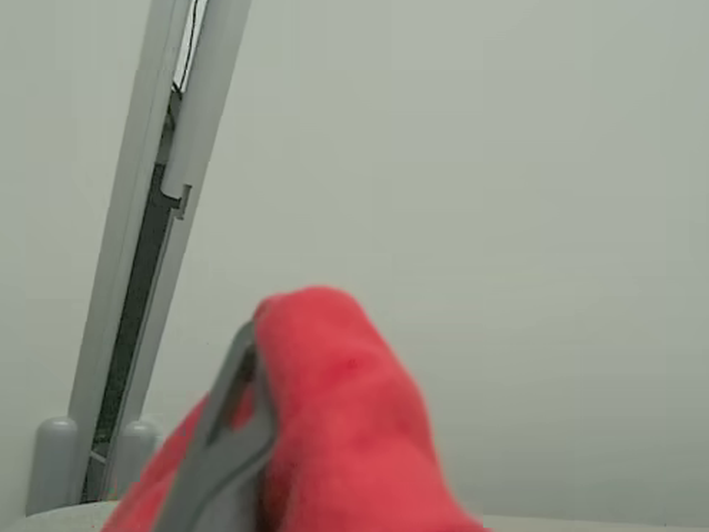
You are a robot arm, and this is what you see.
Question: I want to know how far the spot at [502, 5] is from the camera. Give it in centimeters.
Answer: Estimated at 64 centimeters.

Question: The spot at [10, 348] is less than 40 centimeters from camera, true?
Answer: no

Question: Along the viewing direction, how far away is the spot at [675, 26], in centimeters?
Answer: Estimated at 71 centimeters.

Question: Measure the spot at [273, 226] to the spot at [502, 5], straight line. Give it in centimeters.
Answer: Looks like 28 centimeters.

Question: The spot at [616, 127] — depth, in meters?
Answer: 0.74 meters from the camera.

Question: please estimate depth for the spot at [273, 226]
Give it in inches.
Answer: Maybe 26 inches.

